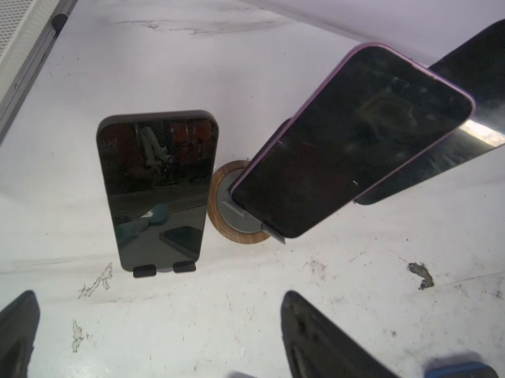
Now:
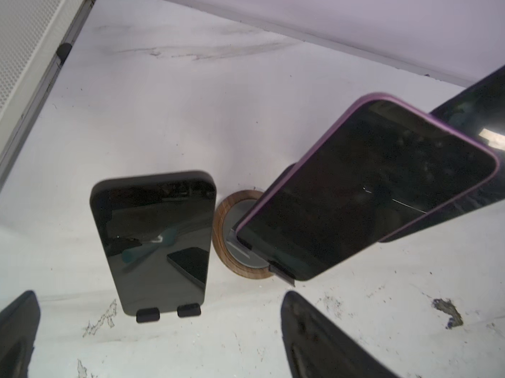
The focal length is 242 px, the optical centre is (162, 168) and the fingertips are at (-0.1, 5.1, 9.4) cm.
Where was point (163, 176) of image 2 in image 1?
[170, 113]
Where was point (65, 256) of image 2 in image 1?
[61, 221]
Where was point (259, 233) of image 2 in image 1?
[254, 190]
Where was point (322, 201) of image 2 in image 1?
[314, 154]
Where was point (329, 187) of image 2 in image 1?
[321, 139]
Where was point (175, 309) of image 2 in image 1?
[171, 266]
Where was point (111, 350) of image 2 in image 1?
[106, 311]
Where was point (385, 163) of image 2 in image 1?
[373, 111]
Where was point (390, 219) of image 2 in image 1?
[376, 169]
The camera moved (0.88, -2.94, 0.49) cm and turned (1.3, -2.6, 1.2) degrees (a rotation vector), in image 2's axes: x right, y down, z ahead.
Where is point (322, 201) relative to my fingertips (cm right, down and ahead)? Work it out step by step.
Match in image 1: (314, 154)
Lens distortion: small
With the camera's turn undone = (314, 154) rotated by (-1.3, 2.6, -1.2) degrees = (329, 156)
Parallax in y = 156 - 201 = -45 px
Pixels from centre = 156 - 168 = -12 px
Depth = (focal length × move down - pixels from centre × move ahead) / parallax = (242 × (-2.94) - (-12) × 0.49) / (-45) = (-711.48 - (-5.88)) / (-45) = -705.6 / (-45) = 15.7 cm
Right of the camera = (x - centre x) × depth / focal length = (322 - 162) × 15.7 / 242 = 10.4 cm
Down from the camera = (y - centre y) × depth / focal length = (201 - 168) × 15.7 / 242 = 2.1 cm
From the fingertips = (right, down, depth) - fingertips = (10.4, 2.1, 15.7) - (-0.1, 5.1, 9.4) = (10.5, -3.0, 6.3) cm
If I closed now, would that point be between the fingertips? no
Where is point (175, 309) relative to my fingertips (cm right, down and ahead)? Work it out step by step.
Match in image 1: (171, 266)
Lens distortion: small
With the camera's turn undone = (171, 266) rotated by (-1.3, 2.6, -1.2) degrees = (184, 272)
Parallax in y = 272 - 309 = -37 px
Pixels from centre = 272 - 168 = 104 px
Depth = (focal length × move down - pixels from centre × move ahead) / parallax = (242 × (-2.94) - 104 × 0.49) / (-37) = (-711.48 - 50.96) / (-37) = -762.44 / (-37) = 20.6 cm
Right of the camera ≈ 1.1 cm
Down from the camera ≈ 11.3 cm
From the fingertips = (right, down, depth) - fingertips = (1.1, 11.3, 20.6) - (-0.1, 5.1, 9.4) = (1.2, 6.2, 11.2) cm
If I closed now, would that point be between the fingertips? no
